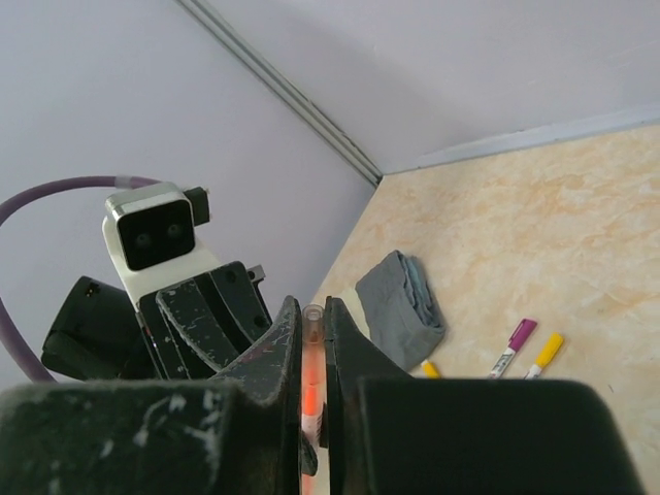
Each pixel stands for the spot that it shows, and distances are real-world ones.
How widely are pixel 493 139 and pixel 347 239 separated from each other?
405 mm

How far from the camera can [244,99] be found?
843mm

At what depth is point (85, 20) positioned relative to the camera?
27.32 inches

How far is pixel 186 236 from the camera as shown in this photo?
0.800ft

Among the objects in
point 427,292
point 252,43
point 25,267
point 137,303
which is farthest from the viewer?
point 252,43

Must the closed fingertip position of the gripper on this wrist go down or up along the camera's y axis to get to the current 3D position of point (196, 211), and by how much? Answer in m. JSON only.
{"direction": "up", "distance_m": 0.044}

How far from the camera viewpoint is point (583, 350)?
0.405m

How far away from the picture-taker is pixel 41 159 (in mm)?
673

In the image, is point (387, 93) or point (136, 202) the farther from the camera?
point (387, 93)

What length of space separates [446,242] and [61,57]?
719 millimetres

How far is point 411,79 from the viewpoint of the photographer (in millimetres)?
691

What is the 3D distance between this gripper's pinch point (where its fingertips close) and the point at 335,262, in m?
0.736

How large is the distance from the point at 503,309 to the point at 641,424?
0.186 metres

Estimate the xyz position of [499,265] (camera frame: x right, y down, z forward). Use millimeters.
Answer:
(231, 20, 547)

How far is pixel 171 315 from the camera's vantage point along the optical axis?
0.694ft

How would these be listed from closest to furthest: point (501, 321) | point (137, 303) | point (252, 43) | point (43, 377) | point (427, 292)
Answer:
point (43, 377) < point (137, 303) < point (501, 321) < point (427, 292) < point (252, 43)

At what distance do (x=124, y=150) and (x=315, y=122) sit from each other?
40.1 centimetres

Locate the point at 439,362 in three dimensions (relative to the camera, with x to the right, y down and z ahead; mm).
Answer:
(144, 146, 527)

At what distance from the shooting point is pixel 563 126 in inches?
23.70

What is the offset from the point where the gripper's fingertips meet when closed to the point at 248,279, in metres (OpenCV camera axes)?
(-0.044, -0.003, 0.087)

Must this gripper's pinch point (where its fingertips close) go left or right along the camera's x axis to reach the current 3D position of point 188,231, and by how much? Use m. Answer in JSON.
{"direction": "left", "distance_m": 0.081}

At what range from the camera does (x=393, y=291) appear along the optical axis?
619 mm

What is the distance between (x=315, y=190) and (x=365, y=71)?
0.293 meters

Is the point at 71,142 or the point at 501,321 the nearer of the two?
the point at 501,321

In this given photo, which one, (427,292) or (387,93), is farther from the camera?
(387,93)

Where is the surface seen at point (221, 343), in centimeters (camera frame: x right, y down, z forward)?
(-5.6, 4.8, 20.9)

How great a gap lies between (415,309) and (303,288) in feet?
1.329
